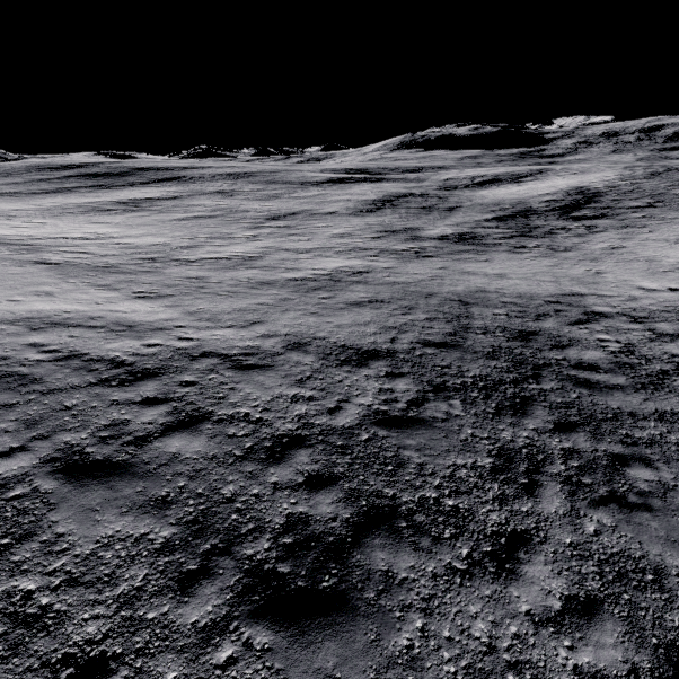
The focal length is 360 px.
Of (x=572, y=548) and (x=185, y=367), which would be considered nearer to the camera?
(x=572, y=548)

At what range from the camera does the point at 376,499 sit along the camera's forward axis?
6.25 m

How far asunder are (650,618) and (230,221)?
31637 millimetres

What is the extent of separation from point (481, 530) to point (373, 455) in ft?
7.27

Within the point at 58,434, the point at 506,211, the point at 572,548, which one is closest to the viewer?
the point at 572,548

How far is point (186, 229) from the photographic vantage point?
2683 cm

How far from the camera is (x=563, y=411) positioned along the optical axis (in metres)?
8.72

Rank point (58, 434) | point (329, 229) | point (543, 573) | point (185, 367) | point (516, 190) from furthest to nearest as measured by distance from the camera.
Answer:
point (516, 190) → point (329, 229) → point (185, 367) → point (58, 434) → point (543, 573)

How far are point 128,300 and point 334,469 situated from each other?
10.3m

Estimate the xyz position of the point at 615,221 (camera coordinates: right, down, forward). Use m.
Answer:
(21.94, -9.38, 28.64)

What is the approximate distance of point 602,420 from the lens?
27.8 feet

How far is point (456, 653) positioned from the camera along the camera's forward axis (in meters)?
4.42

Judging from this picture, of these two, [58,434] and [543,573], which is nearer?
[543,573]

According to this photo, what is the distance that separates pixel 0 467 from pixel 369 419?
6566 mm

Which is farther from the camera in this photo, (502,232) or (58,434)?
(502,232)

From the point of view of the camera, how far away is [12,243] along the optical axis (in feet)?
65.4

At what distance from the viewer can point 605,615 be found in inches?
193

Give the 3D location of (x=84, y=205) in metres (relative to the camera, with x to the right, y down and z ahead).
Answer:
(-28.09, -14.69, 39.96)

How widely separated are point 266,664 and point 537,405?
772 centimetres

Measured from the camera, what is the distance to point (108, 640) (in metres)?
4.16

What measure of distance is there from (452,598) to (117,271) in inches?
669

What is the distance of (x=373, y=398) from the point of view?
343 inches

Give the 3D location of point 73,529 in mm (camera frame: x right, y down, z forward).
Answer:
(-3846, 2753, 5233)
